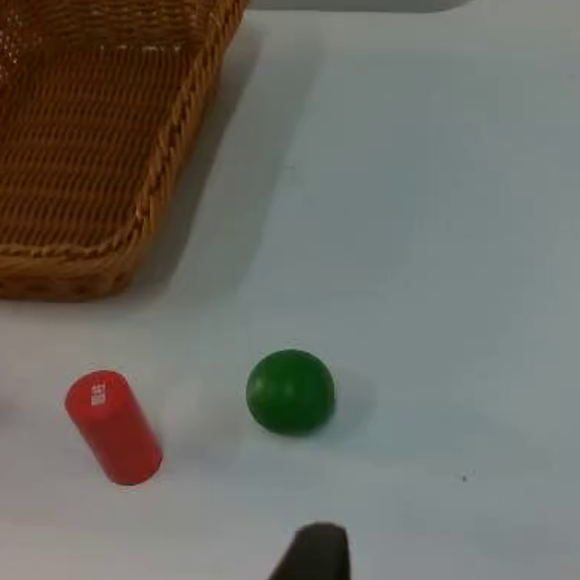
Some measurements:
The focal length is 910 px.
| farther from camera (the basket seen at (62,122) vs the ball seen at (288,393)) | basket |
| the ball seen at (288,393) width (real) (cm) | 4.3 |
| the cylinder seen at (114,427) aperture needed (cm) | 2.8 |
| the cylinder seen at (114,427) depth (from camera) (cm) | 41.5 |
